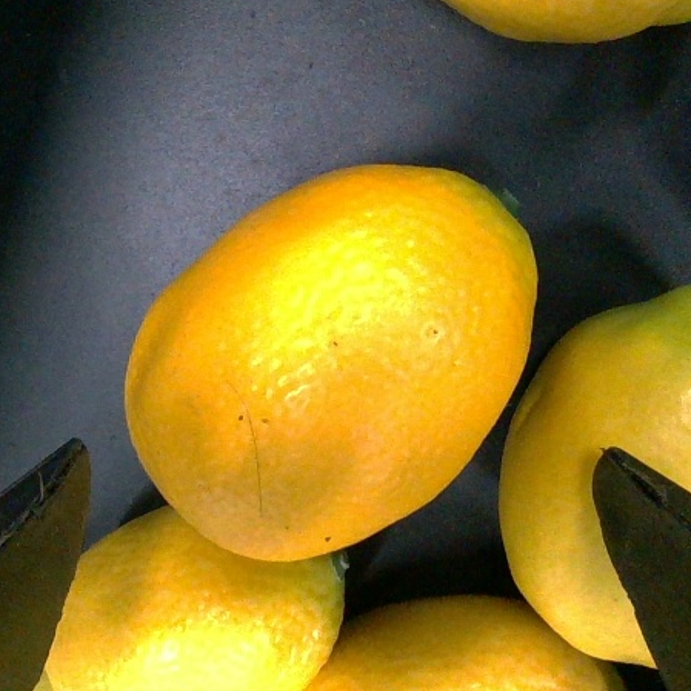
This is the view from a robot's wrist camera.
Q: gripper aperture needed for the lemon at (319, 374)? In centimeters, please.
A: I'd put it at 8.0 cm.
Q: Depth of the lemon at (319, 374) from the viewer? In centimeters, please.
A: 9.5 cm from the camera.
